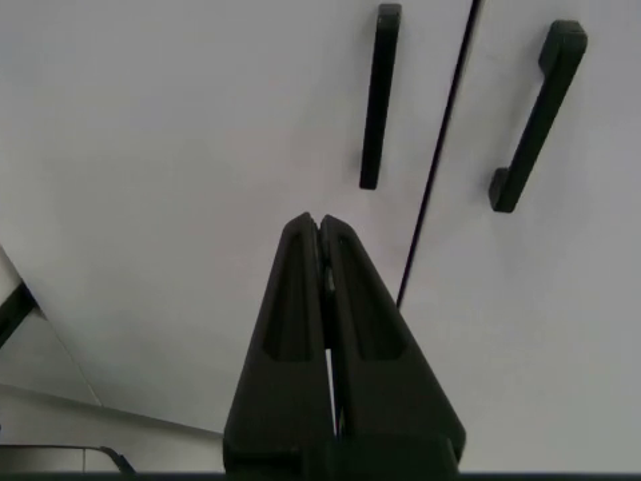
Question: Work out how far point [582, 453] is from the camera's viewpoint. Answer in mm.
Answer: I'd say 520 millimeters.

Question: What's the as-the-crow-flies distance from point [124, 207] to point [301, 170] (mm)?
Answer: My estimate is 154 millimeters.

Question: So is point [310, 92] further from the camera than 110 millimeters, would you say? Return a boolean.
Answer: True

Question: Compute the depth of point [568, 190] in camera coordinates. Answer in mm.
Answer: Roughly 294 millimeters.

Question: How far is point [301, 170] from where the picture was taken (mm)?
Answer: Around 301 millimeters.

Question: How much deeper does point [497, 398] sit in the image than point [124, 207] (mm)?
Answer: That's about 122 millimeters.

